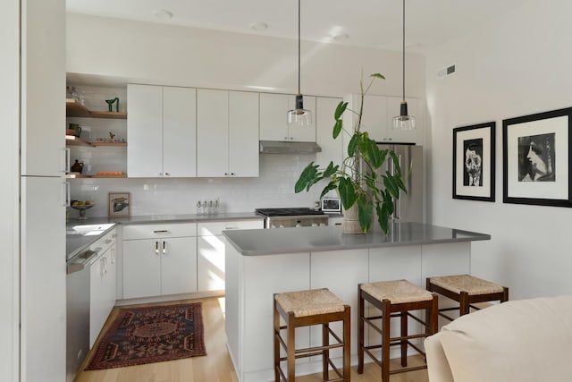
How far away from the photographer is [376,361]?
7.18ft

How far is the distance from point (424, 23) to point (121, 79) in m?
3.43

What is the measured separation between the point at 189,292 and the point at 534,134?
3.91 meters

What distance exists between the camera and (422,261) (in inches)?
105

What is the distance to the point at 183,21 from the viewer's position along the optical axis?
3.80m

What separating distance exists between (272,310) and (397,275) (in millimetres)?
982

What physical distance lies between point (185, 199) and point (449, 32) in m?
3.83

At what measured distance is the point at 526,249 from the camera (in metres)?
3.41

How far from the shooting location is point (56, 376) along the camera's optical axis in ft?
6.39

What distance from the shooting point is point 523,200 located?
11.2 feet

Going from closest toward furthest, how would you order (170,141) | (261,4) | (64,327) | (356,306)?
1. (64,327)
2. (356,306)
3. (261,4)
4. (170,141)

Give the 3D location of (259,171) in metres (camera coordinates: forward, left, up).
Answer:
(4.77, 0.36, 0.27)

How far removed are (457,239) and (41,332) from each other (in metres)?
2.54

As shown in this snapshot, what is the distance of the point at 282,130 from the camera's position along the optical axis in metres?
4.51

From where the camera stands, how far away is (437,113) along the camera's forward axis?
4.63m

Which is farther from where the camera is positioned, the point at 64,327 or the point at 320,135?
the point at 320,135

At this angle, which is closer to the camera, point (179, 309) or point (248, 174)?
point (179, 309)

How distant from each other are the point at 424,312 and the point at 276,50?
3.30 metres

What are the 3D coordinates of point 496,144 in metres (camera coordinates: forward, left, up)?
(3.75, -2.27, 0.50)

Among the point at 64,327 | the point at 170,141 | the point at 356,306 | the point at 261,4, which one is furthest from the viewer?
the point at 170,141

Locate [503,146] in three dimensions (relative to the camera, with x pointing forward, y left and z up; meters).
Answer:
(3.64, -2.28, 0.47)

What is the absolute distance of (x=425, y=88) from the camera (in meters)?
4.83

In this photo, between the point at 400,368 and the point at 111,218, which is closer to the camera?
the point at 400,368
